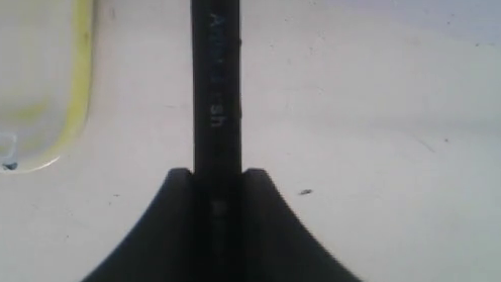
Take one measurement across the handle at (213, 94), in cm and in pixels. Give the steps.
True size ~ 1.1 cm
Edge pixels: (193, 95), (240, 94)
Size in pixels = sqrt((240 - 193)**2 + (95 - 94)**2) = 47 px
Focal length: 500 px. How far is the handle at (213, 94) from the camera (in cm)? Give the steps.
Depth = focal length * true size / size in pixels = 500 * 1.1 / 47 = 11.7 cm
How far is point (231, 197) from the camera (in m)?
0.105
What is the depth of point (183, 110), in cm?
20.2
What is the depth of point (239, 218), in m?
0.106
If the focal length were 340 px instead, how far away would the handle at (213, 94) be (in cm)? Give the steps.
Depth = focal length * true size / size in pixels = 340 * 1.1 / 47 = 8.0 cm
